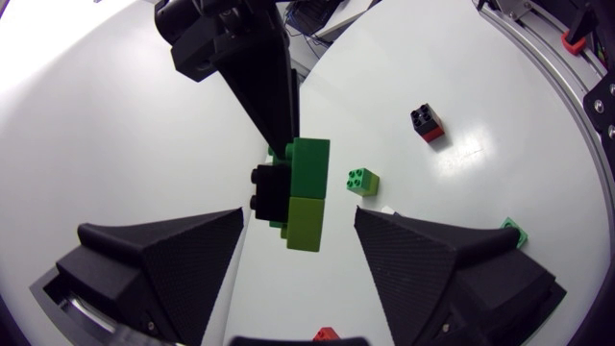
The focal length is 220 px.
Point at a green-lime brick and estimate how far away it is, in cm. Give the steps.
Position in the image: (306, 208)
Opposite edges: (288, 223), (322, 225)
Span in pixels = √((322 - 288)² + (225 - 223)²) = 34 px
Real span ≈ 1.8 cm
Distance from the camera = focal length × real span / span in pixels = 220 × 1.8 / 34 = 11.6 cm
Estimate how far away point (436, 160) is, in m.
0.25
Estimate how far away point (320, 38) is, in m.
1.26
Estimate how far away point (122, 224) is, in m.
0.51
